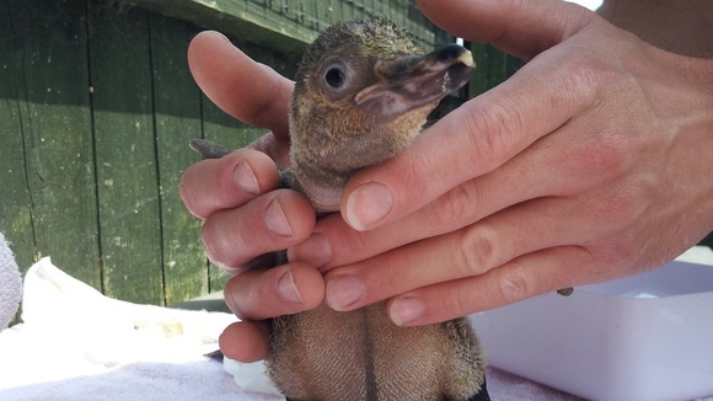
The z-distance from the camera to the penguin chick seen at (362, 101) is 29 centimetres.
